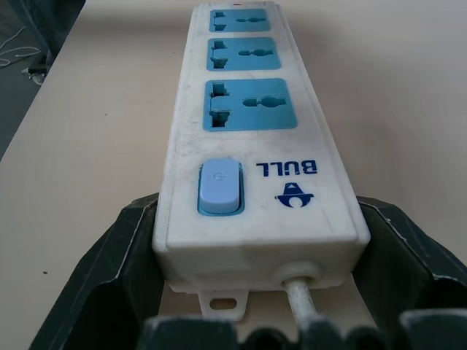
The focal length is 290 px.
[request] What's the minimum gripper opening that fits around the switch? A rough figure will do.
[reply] about 11 mm
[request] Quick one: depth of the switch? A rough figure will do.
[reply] about 76 mm
